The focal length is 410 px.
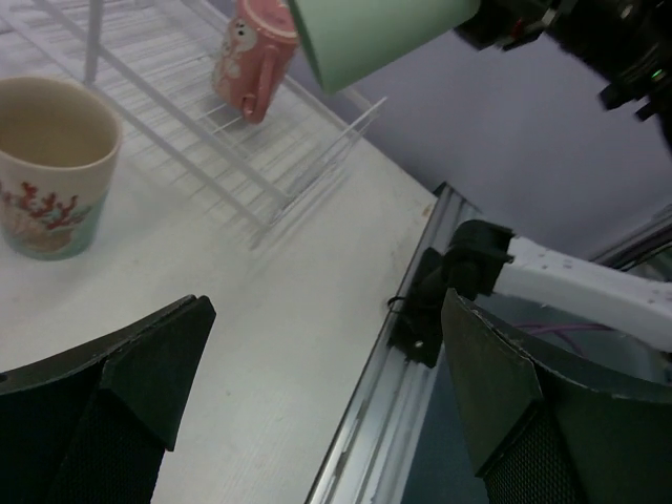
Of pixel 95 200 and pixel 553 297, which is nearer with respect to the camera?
pixel 95 200

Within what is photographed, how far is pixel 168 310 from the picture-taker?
0.126 metres

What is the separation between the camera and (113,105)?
44.2 centimetres

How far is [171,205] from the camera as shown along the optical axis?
1.537 ft

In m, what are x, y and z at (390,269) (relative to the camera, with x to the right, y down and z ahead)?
(0.070, 0.021, 0.602)

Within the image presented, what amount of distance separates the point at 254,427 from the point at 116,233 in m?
0.241

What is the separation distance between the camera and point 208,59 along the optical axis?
25.11 inches

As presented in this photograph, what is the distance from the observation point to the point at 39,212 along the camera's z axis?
31.0 centimetres

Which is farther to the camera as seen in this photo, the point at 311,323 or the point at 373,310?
the point at 373,310

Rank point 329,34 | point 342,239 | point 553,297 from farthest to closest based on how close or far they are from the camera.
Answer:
point 342,239 > point 553,297 > point 329,34

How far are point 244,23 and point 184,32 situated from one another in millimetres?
245

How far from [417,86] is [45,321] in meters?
0.630

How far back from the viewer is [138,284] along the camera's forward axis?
40.2 cm

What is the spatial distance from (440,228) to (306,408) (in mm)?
411

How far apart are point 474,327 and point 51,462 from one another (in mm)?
103

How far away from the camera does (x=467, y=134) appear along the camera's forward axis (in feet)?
2.367

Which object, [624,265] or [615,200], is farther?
[624,265]

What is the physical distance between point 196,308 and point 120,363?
0.044 m

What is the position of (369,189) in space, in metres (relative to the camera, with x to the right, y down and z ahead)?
(0.044, -0.108, 0.675)

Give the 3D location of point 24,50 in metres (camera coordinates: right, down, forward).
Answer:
(-0.372, -0.239, 0.475)

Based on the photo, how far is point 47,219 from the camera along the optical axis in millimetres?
320

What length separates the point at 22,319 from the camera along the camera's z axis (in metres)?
0.338

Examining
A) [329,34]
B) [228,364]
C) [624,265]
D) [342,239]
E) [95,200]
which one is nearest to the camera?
[329,34]
